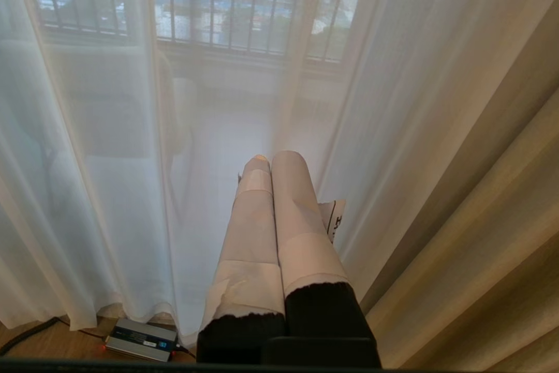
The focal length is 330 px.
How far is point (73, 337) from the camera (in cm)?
110.6
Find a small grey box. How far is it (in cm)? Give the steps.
Pixel: (141, 339)
Edges: (110, 333), (175, 348)
Size in pixels = sqrt((175 - 110)^2 + (348 - 333)^2) = 67 px
Physical size ≈ 22.6 cm
Distance = focal length * physical size / size in pixels = 330 * 22.6 / 67 = 111.3 cm
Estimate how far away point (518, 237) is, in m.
0.46
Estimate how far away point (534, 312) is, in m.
0.52
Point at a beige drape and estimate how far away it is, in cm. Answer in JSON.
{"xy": [506, 207], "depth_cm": 47.2}
